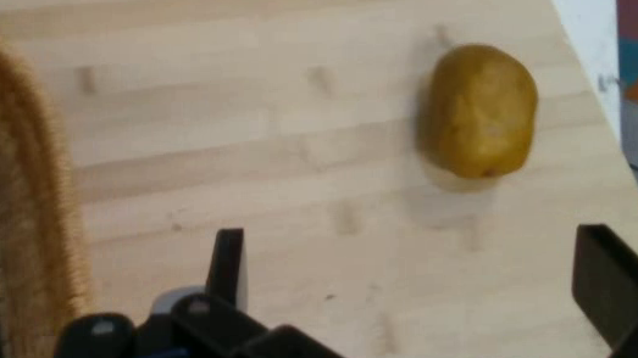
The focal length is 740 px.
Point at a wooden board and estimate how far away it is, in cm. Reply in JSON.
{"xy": [281, 135], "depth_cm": 47.7}
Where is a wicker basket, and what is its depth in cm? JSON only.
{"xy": [14, 196], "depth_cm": 40.6}
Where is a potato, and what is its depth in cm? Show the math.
Position in the image: (478, 110)
Edges: (468, 179), (486, 45)
Span in pixels = sqrt((486 - 468)**2 + (179 - 45)**2) = 135 px
True span ~ 8.7 cm
Depth = focal length * true span / span in pixels = 740 * 8.7 / 135 = 47.7 cm
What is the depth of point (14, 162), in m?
0.409
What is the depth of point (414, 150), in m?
0.483
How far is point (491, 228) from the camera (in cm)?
46.5
